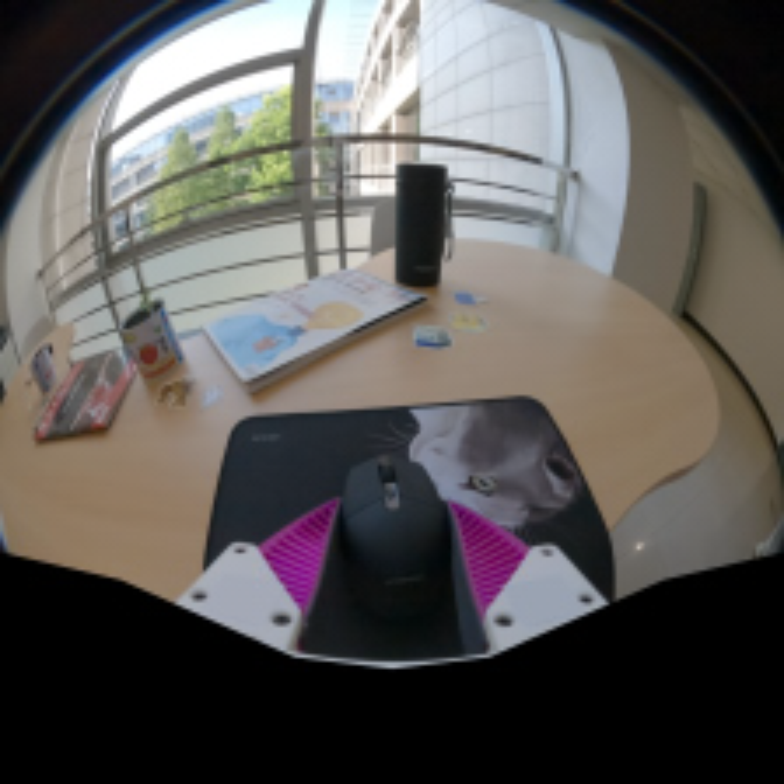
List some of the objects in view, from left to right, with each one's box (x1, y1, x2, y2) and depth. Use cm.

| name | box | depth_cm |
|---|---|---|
| cup | [119, 301, 182, 378] | 27.2 |
| small sticker | [200, 385, 224, 410] | 28.9 |
| black mouse pad | [203, 399, 616, 654] | 23.4 |
| black cylindrical speaker | [396, 164, 452, 287] | 39.1 |
| small sticker | [413, 326, 452, 346] | 38.1 |
| small sticker | [452, 312, 486, 332] | 41.2 |

